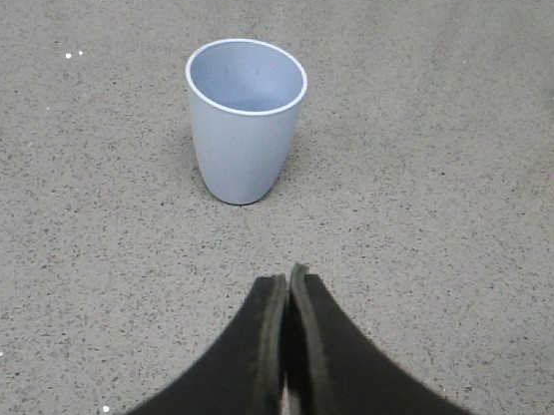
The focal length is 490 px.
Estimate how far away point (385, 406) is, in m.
0.066
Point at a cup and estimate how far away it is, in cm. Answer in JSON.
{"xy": [249, 86], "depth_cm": 36.2}
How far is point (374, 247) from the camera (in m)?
0.371
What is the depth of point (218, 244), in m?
0.354
